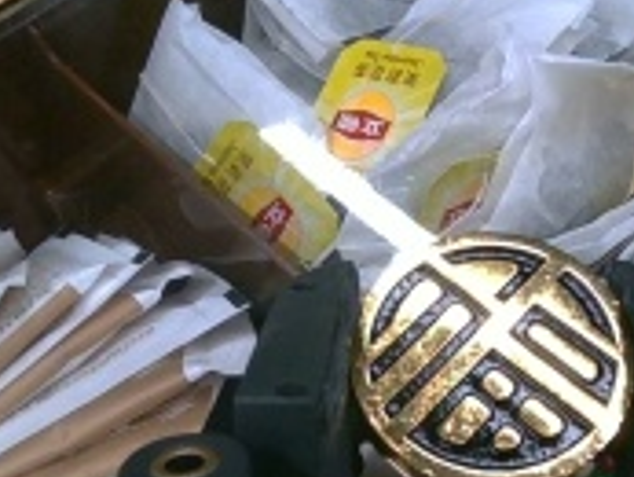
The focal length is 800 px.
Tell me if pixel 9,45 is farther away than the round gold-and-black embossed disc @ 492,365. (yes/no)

yes

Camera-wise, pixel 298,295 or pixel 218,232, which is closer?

pixel 298,295

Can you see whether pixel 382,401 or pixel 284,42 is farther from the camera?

pixel 284,42

